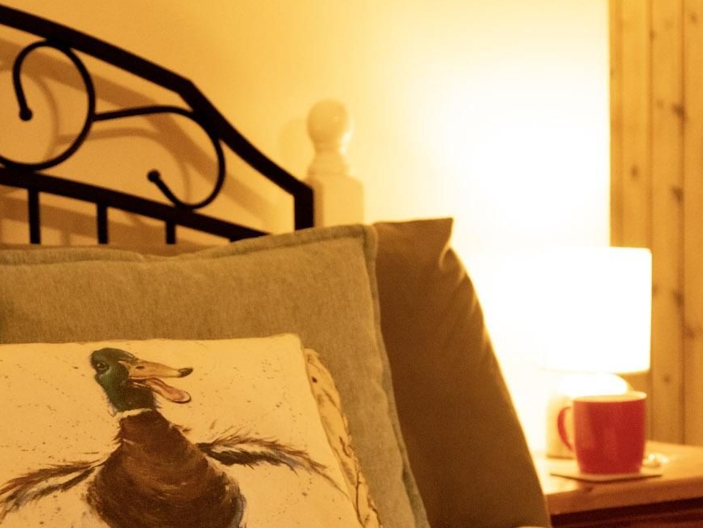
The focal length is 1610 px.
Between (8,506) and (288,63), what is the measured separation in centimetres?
130

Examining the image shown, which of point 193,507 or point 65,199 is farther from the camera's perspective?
point 65,199

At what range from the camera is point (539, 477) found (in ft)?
7.07

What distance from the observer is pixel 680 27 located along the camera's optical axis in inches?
139

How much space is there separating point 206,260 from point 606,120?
111 centimetres

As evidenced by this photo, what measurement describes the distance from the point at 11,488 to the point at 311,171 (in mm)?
1177

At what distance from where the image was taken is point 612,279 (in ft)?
8.02

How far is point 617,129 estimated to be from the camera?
366 cm

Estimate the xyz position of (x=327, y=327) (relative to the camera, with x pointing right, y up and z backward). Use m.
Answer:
(-0.03, -0.07, -1.82)

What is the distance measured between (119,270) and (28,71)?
0.69m

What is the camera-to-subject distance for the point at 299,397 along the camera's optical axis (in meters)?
1.53

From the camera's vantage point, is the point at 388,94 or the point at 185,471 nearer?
the point at 185,471

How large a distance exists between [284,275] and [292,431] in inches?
15.3

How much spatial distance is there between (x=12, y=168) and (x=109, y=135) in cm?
16

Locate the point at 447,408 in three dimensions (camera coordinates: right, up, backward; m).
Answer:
(0.12, -0.18, -2.01)

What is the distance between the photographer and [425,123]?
8.50 ft

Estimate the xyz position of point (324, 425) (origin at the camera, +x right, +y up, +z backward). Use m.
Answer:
(-0.03, -0.17, -1.65)

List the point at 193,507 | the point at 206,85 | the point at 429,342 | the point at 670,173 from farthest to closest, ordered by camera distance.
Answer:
the point at 670,173 > the point at 206,85 > the point at 429,342 > the point at 193,507

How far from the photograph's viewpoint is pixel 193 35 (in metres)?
2.45

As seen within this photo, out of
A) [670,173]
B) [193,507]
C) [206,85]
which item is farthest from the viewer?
[670,173]

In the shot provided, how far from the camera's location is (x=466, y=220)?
2.61 m

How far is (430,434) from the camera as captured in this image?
199 centimetres
